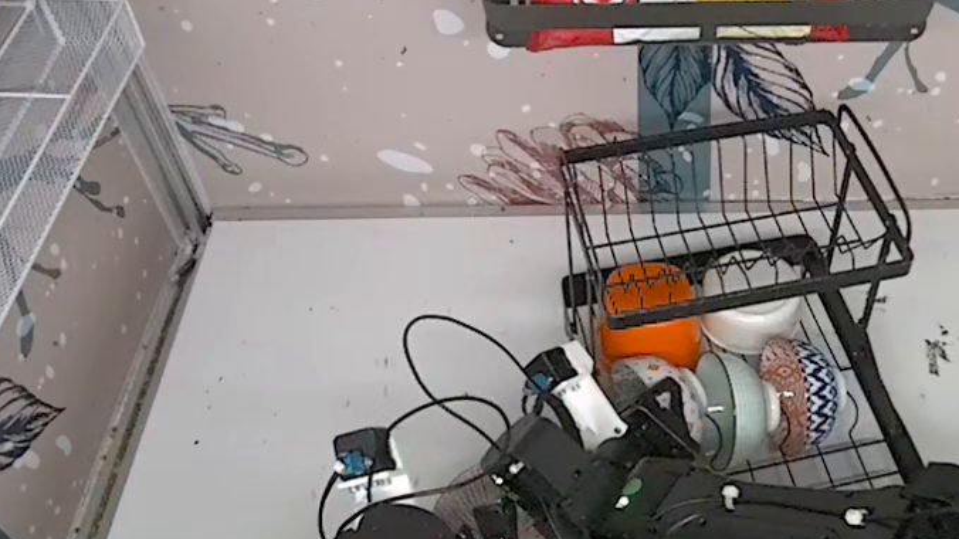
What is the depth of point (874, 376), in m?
0.998
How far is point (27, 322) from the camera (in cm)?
96.5
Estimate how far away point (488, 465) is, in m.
0.758
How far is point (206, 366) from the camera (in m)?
1.094
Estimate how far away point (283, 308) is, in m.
1.152
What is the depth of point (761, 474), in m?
0.979
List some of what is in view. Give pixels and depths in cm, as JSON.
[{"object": "red patterned ceramic bowl", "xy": [806, 387], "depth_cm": 93.2}]
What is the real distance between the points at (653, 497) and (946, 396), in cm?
48.3
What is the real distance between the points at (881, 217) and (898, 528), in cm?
39.9
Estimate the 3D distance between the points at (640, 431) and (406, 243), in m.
0.514
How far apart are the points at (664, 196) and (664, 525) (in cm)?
67.1
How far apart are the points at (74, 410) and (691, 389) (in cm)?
63.6
